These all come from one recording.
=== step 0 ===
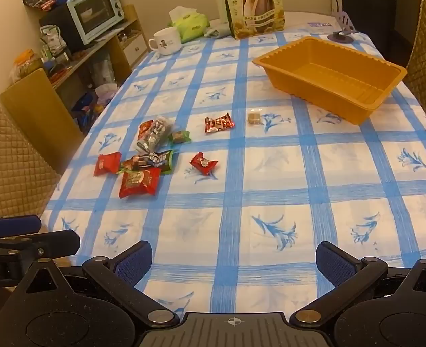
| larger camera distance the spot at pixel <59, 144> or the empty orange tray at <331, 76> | The spot at pixel <59, 144>. |
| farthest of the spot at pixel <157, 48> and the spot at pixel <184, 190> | The spot at pixel <157, 48>. |
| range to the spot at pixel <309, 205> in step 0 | 31.9 cm. |
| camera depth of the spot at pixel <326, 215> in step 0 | 30.3 cm. |
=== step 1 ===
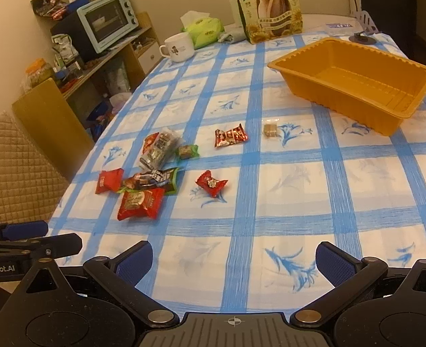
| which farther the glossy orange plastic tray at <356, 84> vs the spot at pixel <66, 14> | The spot at pixel <66, 14>. |
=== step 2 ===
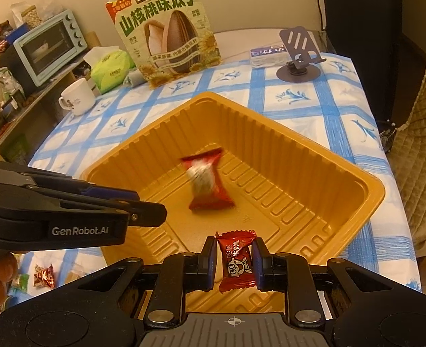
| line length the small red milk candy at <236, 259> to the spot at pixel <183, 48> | 51.7 cm. |
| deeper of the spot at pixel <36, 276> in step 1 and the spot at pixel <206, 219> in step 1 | The spot at pixel <206, 219> in step 1. |
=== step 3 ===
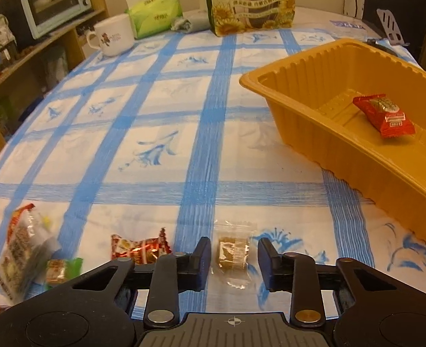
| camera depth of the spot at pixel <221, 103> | 29.5 cm. |
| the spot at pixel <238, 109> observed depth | 28.2 cm. |
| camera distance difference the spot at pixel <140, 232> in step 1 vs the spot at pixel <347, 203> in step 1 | 6.9 cm. |
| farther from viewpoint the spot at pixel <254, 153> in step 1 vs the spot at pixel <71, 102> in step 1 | The spot at pixel <71, 102> in step 1. |
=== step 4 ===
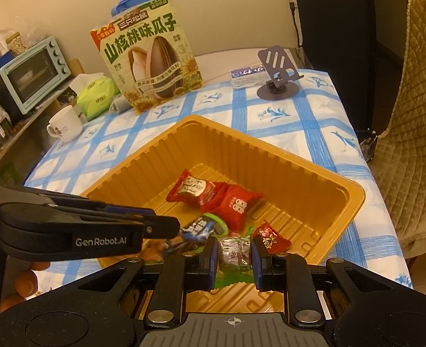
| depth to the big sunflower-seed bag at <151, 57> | 52.0 cm. |
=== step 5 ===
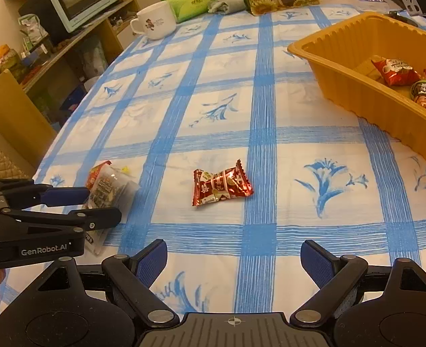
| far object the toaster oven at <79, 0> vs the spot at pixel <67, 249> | The toaster oven at <79, 0>. |
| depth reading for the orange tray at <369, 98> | 19.6 cm. |
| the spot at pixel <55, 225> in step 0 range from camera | 40.7 cm. |
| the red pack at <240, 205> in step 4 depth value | 27.3 cm. |
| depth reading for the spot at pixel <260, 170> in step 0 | 37.7 cm. |
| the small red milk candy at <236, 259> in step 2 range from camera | 12.7 cm. |
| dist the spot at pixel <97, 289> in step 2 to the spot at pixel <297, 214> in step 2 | 21.5 cm. |
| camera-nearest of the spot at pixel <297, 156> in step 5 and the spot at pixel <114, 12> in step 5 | The spot at pixel <297, 156> in step 5. |
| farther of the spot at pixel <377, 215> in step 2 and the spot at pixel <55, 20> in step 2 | The spot at pixel <55, 20> in step 2. |
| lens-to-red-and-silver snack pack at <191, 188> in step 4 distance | 30.6 cm. |
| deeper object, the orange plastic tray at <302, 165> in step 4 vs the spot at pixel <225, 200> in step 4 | The spot at pixel <225, 200> in step 4. |
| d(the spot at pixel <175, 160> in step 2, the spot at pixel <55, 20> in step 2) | 132.6 cm. |
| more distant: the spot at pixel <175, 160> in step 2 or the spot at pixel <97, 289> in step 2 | The spot at pixel <175, 160> in step 2. |
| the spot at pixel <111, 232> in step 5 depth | 23.9 cm. |
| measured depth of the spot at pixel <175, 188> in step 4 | 32.0 cm. |
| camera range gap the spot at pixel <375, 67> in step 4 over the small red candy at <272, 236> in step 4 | 50.7 cm. |
